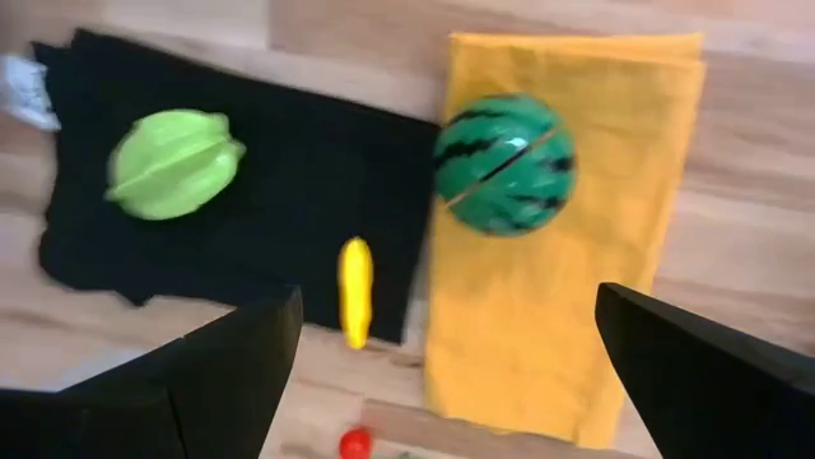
Laterally, the toy watermelon seen at (504, 145) lies away from the gripper tips by 0.023 m to the right.
For the fingertips to be even with the toy watermelon seen at (504, 145), the arm must advance 0.062 m.
The distance separating the yellow cloth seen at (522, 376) from the fingertips is 0.178 m.
The TCP, moving up or down in the tool frame to center on the toy watermelon seen at (504, 145), needs to go 0.030 m up.
